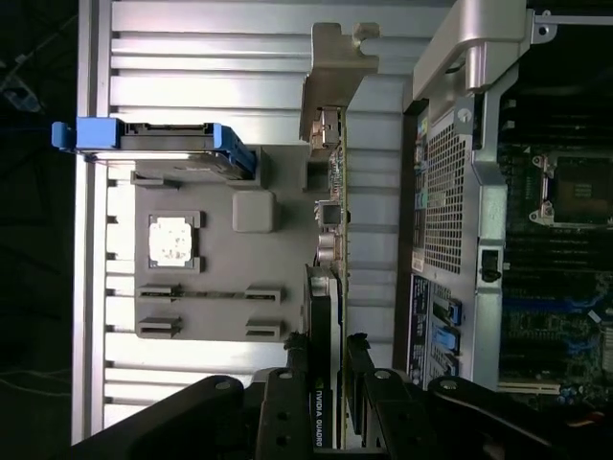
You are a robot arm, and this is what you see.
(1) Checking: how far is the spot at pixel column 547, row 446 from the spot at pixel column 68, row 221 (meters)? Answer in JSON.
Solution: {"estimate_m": 1.409}
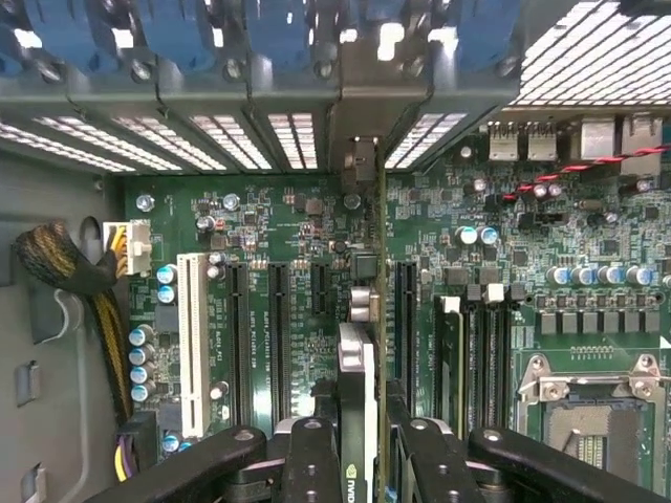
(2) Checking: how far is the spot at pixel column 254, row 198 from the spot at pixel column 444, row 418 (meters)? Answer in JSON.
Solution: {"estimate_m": 0.143}
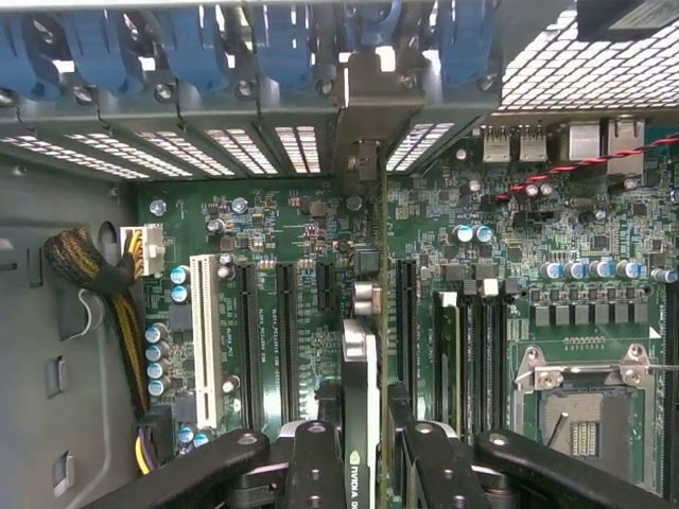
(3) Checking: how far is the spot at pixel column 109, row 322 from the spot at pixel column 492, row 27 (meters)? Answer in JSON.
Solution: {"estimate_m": 0.194}
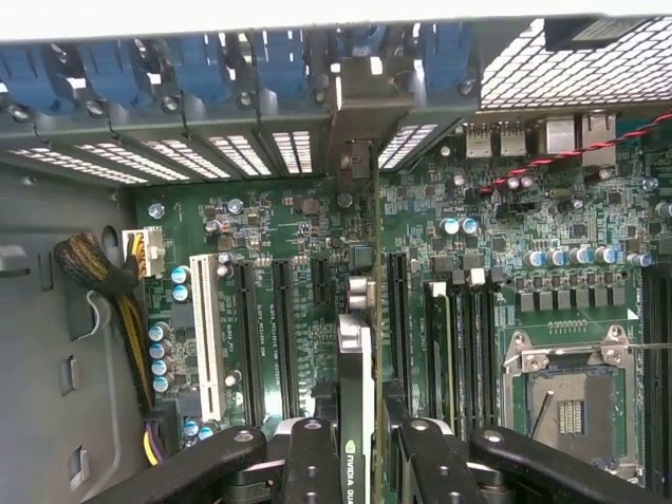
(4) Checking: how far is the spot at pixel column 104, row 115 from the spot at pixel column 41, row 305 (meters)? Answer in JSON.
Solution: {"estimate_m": 0.083}
